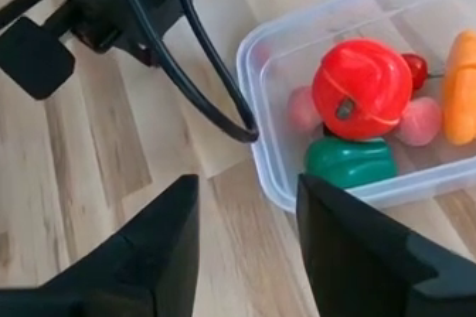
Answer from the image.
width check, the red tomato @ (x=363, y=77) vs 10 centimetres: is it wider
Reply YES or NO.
NO.
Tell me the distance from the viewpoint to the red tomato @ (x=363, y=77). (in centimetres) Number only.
26.2
